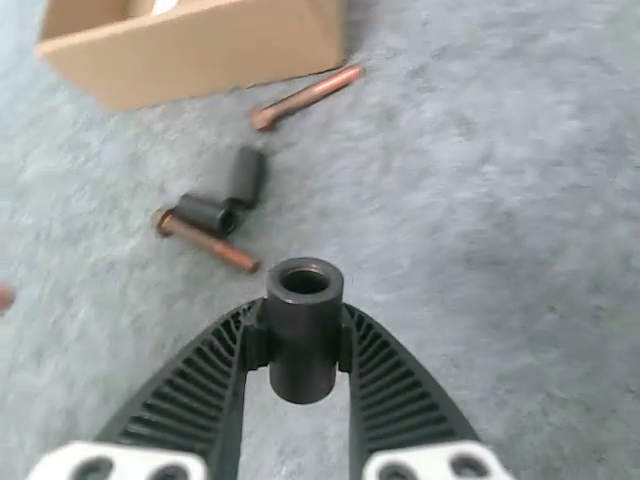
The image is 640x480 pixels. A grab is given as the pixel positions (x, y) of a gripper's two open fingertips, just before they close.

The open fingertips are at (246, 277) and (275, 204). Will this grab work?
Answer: No

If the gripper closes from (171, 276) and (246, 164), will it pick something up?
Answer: No

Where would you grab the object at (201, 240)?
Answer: [[154, 218], [271, 220]]

